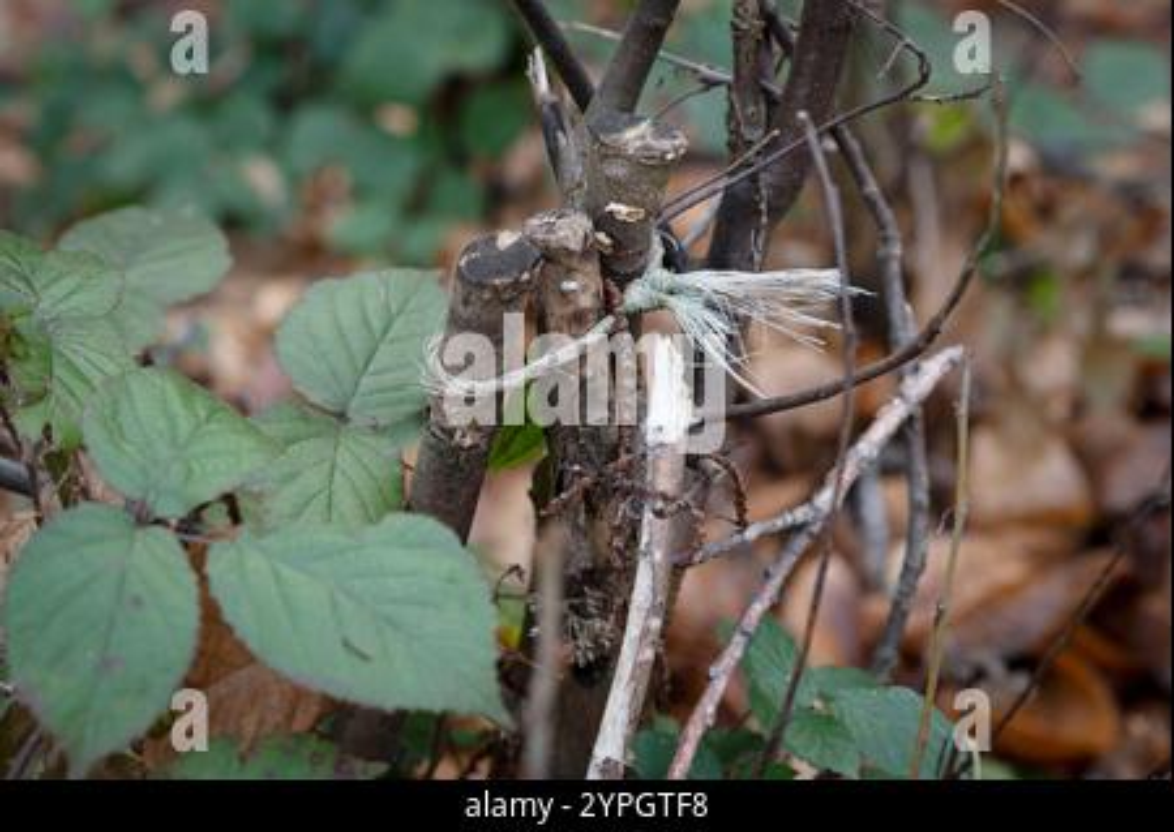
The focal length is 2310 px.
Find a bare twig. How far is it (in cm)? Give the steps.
Position in the image: (843, 436)
Edge pixels: (760, 775), (812, 123)
Size in the image = √((812 − 760)² + (775 − 123)²) = 654 px
True size ≈ 16.2 cm
Distance = focal length × true size ÷ size in the image = 2310 × 16.2 ÷ 654 = 57.2 cm
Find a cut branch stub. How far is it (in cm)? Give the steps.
Position in the image: (481, 316)
Edge pixels: (439, 520), (502, 233)
Size in the image = √((502 − 439)² + (520 − 233)²) = 294 px
True size ≈ 7.7 cm
Distance = focal length × true size ÷ size in the image = 2310 × 7.7 ÷ 294 = 60.5 cm
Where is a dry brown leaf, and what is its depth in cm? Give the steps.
Position in the image: (979, 575)
Edge pixels: (911, 614), (1068, 535)
Size in the image = √((1068 − 911)² + (614 − 535)²) = 176 px
True size ≈ 7.7 cm
Distance = focal length × true size ÷ size in the image = 2310 × 7.7 ÷ 176 = 101.1 cm
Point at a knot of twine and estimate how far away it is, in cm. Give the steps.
Position in the image: (690, 311)
Edge pixels: (423, 379), (862, 290)
Size in the image = √((862 − 423)² + (379 − 290)²) = 448 px
True size ≈ 12.2 cm
Distance = focal length × true size ÷ size in the image = 2310 × 12.2 ÷ 448 = 62.9 cm
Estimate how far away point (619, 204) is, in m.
0.614
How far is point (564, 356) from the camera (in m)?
0.609
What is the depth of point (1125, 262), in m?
1.234
